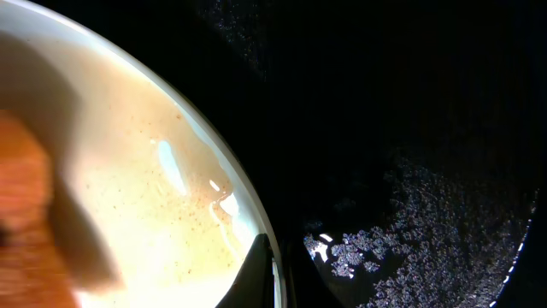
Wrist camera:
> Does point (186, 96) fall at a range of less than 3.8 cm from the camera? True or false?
False
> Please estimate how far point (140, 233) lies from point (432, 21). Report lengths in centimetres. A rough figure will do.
12 cm
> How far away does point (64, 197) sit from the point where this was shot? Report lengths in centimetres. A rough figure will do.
11 cm
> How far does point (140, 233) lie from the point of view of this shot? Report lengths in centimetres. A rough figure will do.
11 cm
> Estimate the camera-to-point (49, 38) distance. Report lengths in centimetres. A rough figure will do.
9 cm
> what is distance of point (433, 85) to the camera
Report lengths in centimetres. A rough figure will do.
8 cm
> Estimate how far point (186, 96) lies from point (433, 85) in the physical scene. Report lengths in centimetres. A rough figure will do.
7 cm
